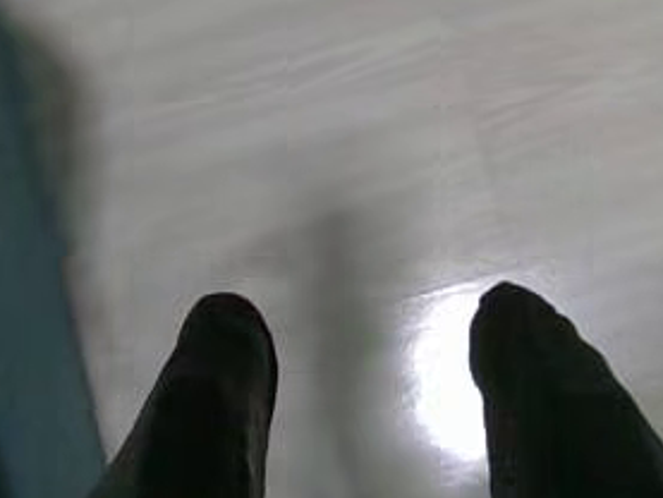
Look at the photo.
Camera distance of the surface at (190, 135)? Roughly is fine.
Roughly 710 mm.
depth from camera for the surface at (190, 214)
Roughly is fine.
The surface at (190, 214) sits about 708 mm away.
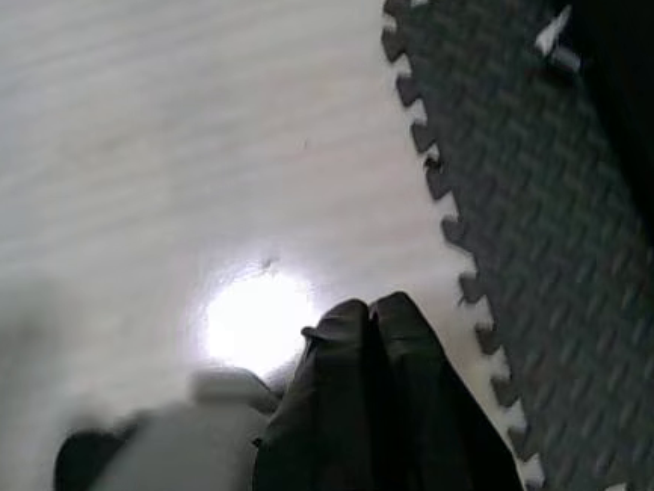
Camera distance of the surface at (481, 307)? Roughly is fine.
Roughly 628 mm.
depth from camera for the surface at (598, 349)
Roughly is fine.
The surface at (598, 349) sits about 608 mm away.
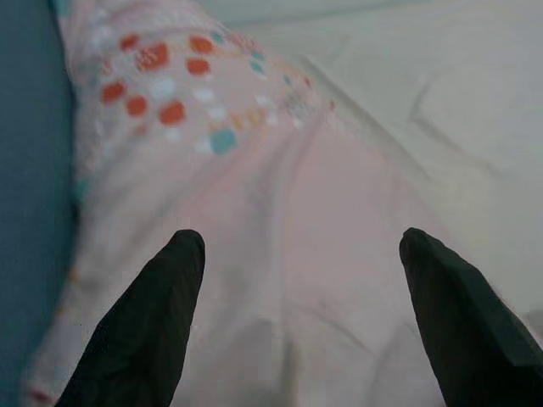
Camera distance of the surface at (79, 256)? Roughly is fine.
Roughly 217 mm.
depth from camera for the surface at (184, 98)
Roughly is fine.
The surface at (184, 98) sits about 317 mm away.
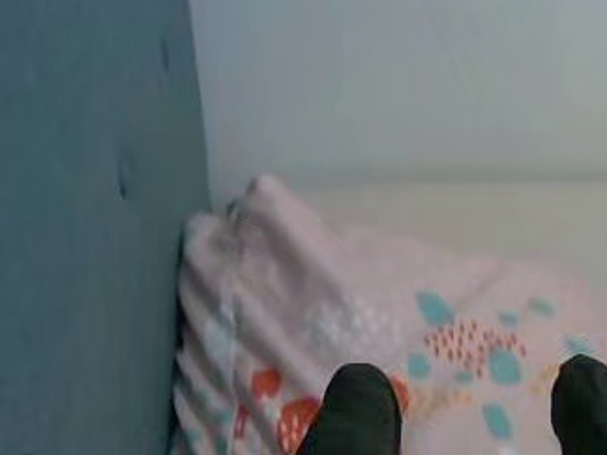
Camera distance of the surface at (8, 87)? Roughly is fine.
Roughly 282 mm.
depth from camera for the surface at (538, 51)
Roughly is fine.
The surface at (538, 51) sits about 872 mm away.
